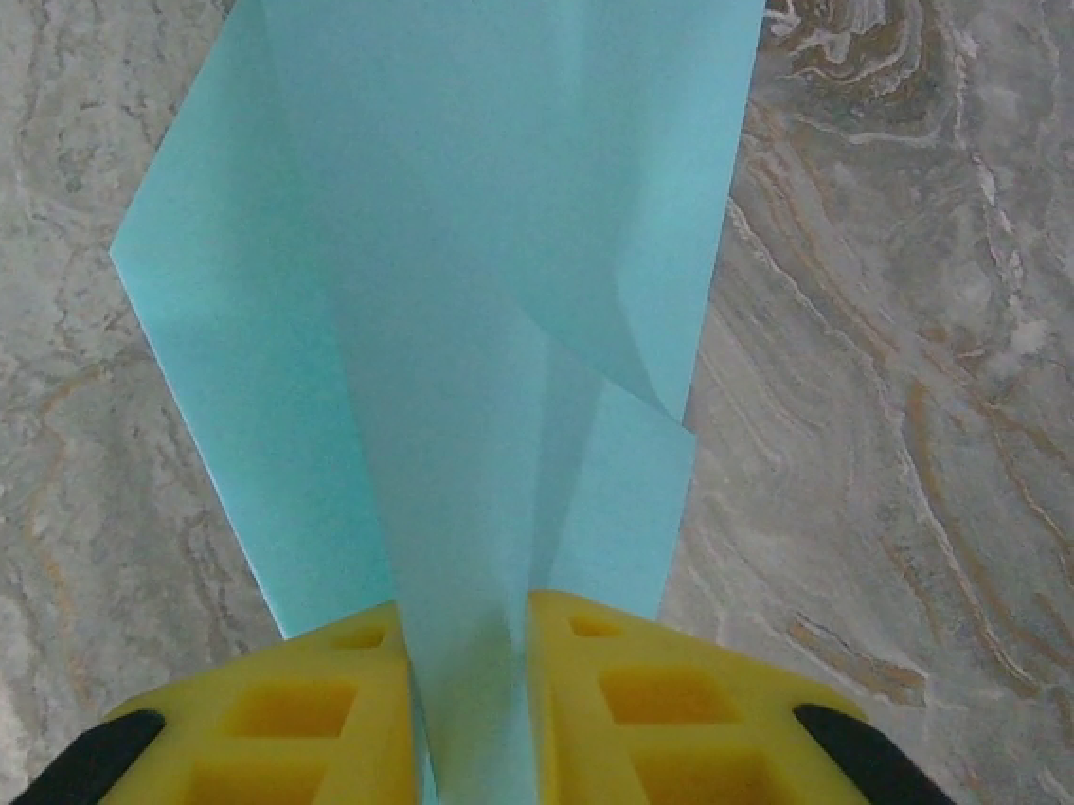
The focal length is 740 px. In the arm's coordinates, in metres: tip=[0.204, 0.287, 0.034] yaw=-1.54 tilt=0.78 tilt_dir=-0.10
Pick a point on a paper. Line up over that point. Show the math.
Paper: at (468, 180)
Where the gripper would land: (478, 631)
Gap right in the picture ≈ 0.001 m
Gap up in the picture ≈ 0.072 m
Picture right, in the arm's axes = (cos(yaw), sin(yaw)) = (cos(-1.54), sin(-1.54)) = (0.031, -1.000)
Picture up, in the arm's axes = (-sin(yaw), cos(yaw)) = (1.000, 0.031)
Move = gap right × picture right + gap up × picture up = 0.001 × (0.031, -1.000) + 0.072 × (1.000, 0.031) = (0.072, 0.001) m
Target = tip + move = (0.204, 0.287) + (0.072, 0.001) = (0.276, 0.288) m
Distance to move = √(0.072² + 0.001²) = 0.072 m
Lined up before moving (within 0.02 m)? 0.072 ≥ 0.02, so no
